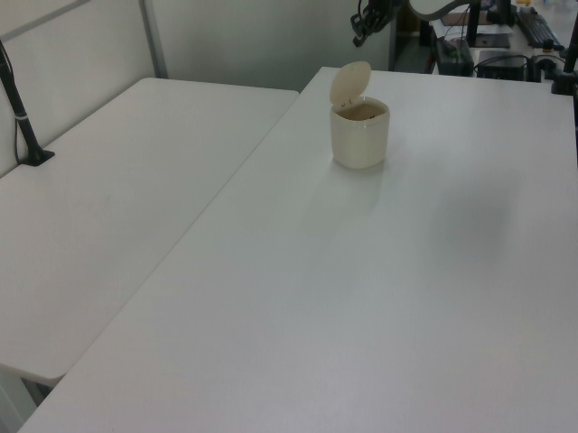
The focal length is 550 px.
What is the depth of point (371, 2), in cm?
118.2
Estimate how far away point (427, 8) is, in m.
1.007
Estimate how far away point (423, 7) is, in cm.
101.0
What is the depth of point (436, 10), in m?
1.005
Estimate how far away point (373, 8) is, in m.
1.185
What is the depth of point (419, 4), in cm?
100.9
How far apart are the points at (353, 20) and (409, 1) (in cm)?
20.8
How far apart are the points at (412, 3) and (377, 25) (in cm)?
23.5
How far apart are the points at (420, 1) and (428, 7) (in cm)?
1.9
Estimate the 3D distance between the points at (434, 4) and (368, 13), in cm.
22.8
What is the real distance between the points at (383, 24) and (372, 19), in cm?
6.3
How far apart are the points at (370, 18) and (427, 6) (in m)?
0.226
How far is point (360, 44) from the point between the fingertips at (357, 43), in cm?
1.4
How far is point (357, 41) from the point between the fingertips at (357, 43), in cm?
2.4
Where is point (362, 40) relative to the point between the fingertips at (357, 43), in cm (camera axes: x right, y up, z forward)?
0.9, 0.0, -2.8
